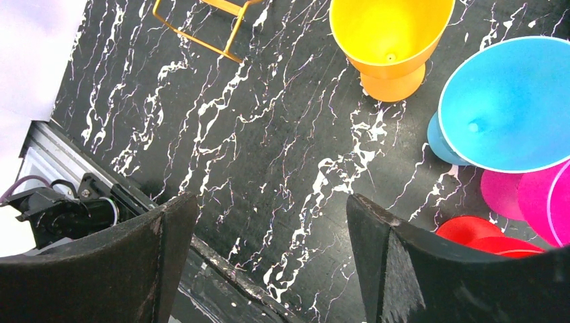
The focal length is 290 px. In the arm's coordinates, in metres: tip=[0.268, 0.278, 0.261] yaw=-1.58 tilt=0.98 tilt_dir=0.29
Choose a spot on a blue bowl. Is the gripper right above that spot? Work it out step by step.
Blue bowl: at (503, 112)
Spot straight below the gripper: (354, 184)
Offset right in the picture ~ 0.143 m
Offset up in the picture ~ 0.064 m
Picture right, in the arm's axes = (cos(yaw), sin(yaw)) = (cos(-1.58), sin(-1.58)) = (-0.009, -1.000)
Picture up, in the arm's axes = (-sin(yaw), cos(yaw)) = (1.000, -0.009)
Move = offset right * picture right + offset up * picture up = 0.143 * (-0.009, -1.000) + 0.064 * (1.000, -0.009) = (0.063, -0.144) m
Goal = tip + move = (0.268, 0.278) + (0.063, -0.144) = (0.331, 0.134) m
Length of the move = sqrt(0.063**2 + (-0.144)**2) = 0.157 m
Lined up (within 0.02 m)? 0.157 >= 0.02, so no
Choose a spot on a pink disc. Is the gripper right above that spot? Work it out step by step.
Pink disc: at (499, 183)
Spot straight below the gripper: (354, 184)
Offset right in the picture ~ 0.156 m
Offset up in the picture ~ 0.001 m
Picture right, in the arm's axes = (cos(yaw), sin(yaw)) = (cos(-1.58), sin(-1.58)) = (-0.009, -1.000)
Picture up, in the arm's axes = (-sin(yaw), cos(yaw)) = (1.000, -0.009)
Move = offset right * picture right + offset up * picture up = 0.156 * (-0.009, -1.000) + 0.001 * (1.000, -0.009) = (0.000, -0.156) m
Goal = tip + move = (0.268, 0.278) + (0.000, -0.156) = (0.268, 0.122) m
Length of the move = sqrt(0.000**2 + (-0.156)**2) = 0.156 m
Lined up (within 0.02 m)? 0.156 >= 0.02, so no
